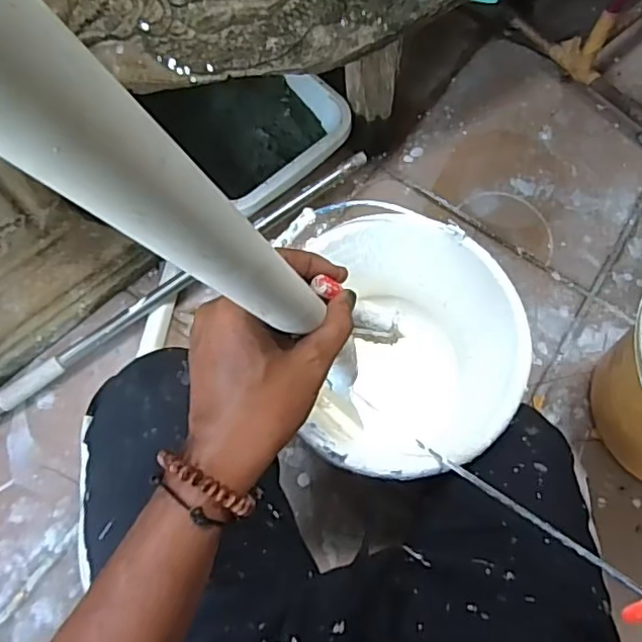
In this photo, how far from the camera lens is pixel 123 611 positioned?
32.8 cm

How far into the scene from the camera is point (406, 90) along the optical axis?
993 mm

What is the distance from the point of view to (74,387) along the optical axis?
850 millimetres

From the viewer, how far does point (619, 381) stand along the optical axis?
726mm

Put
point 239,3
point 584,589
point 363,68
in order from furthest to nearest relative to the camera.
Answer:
point 363,68 → point 239,3 → point 584,589

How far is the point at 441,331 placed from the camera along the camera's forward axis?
823mm

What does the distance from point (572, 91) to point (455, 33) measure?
0.243m

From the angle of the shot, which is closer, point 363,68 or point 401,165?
point 363,68

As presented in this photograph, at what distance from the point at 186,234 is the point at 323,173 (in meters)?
0.730

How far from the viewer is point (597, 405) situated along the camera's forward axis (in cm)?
79.9

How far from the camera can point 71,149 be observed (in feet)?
0.453

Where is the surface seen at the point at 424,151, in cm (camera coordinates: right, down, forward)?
(17.7, -29.2, 96.1)

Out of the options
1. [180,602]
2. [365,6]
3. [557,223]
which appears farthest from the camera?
[557,223]

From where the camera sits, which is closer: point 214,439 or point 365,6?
point 214,439

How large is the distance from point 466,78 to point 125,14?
655 mm

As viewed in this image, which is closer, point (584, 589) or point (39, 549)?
point (584, 589)

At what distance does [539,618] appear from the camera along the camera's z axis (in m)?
0.499

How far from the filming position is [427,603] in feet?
1.704

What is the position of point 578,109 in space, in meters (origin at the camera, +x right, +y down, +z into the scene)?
(0.463, -0.380, 0.980)

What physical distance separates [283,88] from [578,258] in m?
0.557

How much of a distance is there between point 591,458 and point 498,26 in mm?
771

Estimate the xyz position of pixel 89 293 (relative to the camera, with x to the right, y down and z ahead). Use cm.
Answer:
(-31.8, -4.6, 85.6)

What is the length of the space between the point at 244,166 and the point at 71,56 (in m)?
0.836
